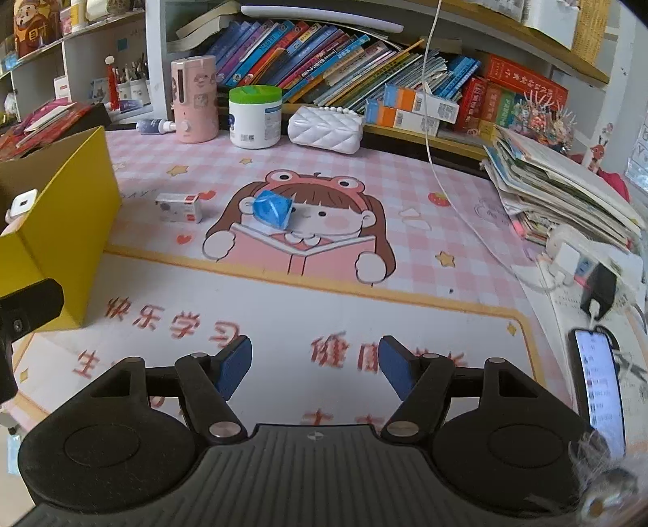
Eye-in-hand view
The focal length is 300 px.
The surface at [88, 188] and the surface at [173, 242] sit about 0.12 metres from each other.
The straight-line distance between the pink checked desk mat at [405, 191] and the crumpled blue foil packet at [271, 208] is 0.21 metres.
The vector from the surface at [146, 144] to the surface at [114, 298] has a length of 0.39 metres.
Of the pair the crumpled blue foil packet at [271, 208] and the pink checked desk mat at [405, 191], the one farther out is the pink checked desk mat.
